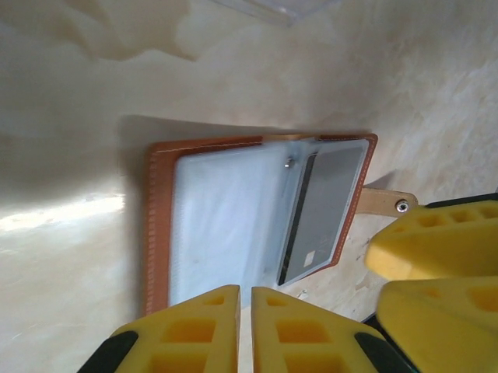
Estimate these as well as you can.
Input: Does steering the gripper right carry it toward the holder at (158, 234)? Return a boolean.
Output: False
Input: Relative to the holder at (158, 234), is the card at (324, 206) closer to or farther from the camera?
Output: farther
Input: Direction check: does moving the holder at (158, 234) to the card at (324, 206) mean going left or right in the image?
Output: right
